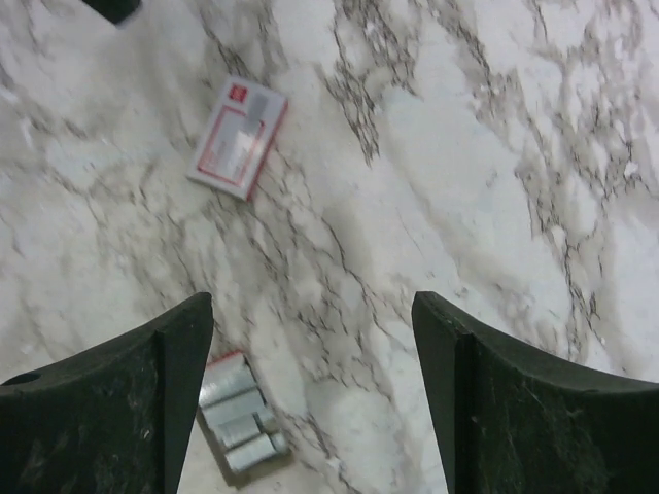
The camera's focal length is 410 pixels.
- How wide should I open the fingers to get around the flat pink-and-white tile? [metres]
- 0.040 m
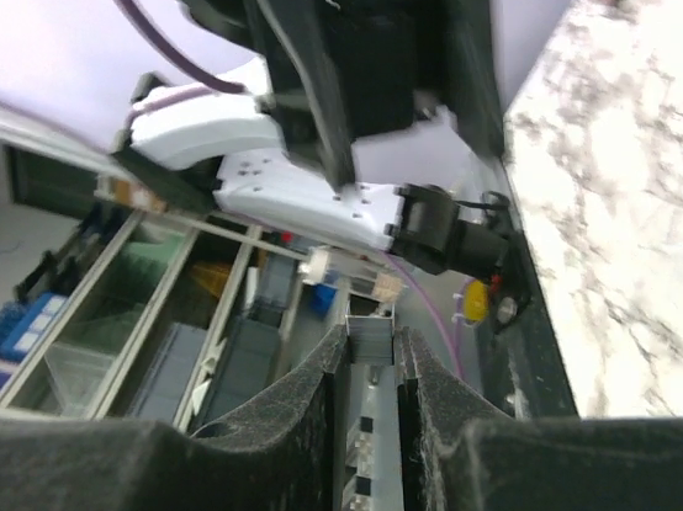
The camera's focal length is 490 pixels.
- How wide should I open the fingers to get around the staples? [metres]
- 0.012 m
